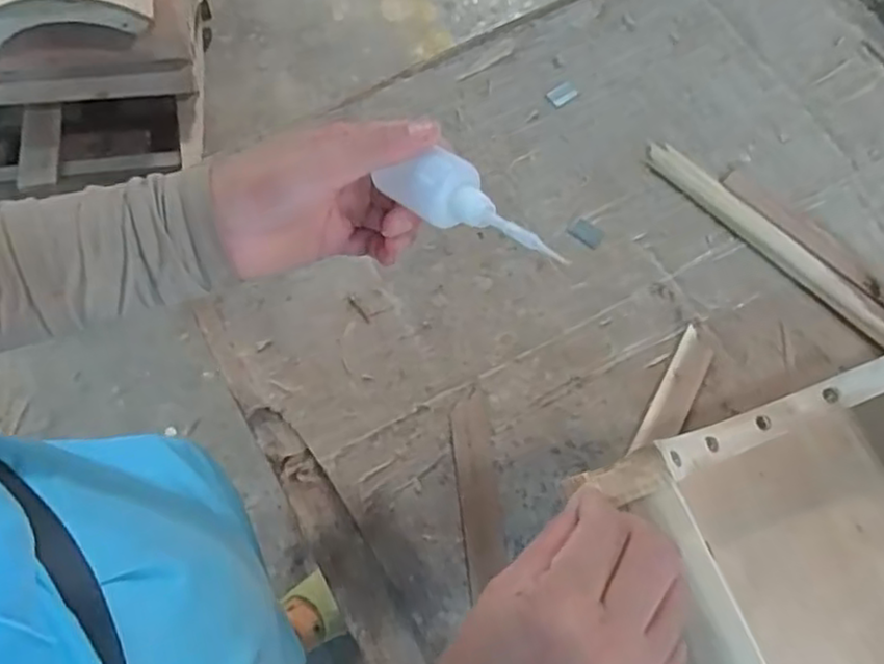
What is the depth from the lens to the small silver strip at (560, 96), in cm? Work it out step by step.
Edge pixels: (549, 102), (574, 87)
Actual size parallel to the image plane ≈ 2.3 cm
Size in the image = √((574 - 549)² + (102 - 87)²) = 29 px
Focal length ≈ 720 px
Distance from the camera = focal length · actual size / size in the image = 720 · 2.3 / 29 = 57.1 cm
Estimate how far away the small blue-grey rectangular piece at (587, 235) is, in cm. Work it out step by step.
Edge pixels: (571, 223), (600, 243)
Actual size parallel to the image plane ≈ 2.5 cm
Size in the image = √((600 - 571)² + (243 - 223)²) = 35 px
Distance from the camera = focal length · actual size / size in the image = 720 · 2.5 / 35 = 51.4 cm
